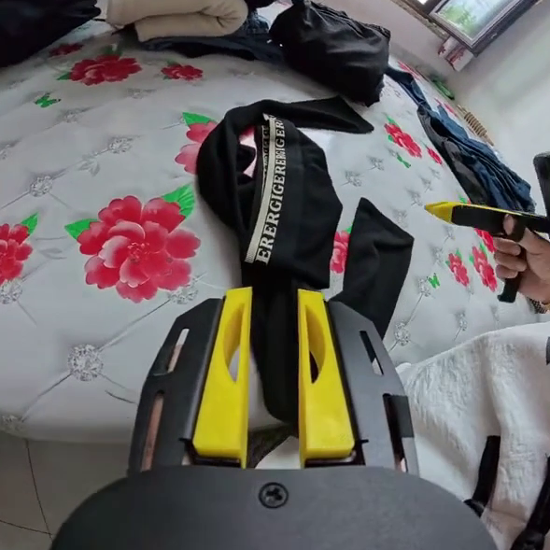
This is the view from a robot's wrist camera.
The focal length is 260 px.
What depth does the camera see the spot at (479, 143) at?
Roughly 84 cm from the viewpoint.

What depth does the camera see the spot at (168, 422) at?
Roughly 6 cm from the viewpoint.

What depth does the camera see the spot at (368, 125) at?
Roughly 56 cm from the viewpoint.

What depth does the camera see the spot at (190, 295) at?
Roughly 25 cm from the viewpoint.

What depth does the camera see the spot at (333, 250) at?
Roughly 35 cm from the viewpoint.

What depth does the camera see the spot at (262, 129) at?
Roughly 37 cm from the viewpoint.

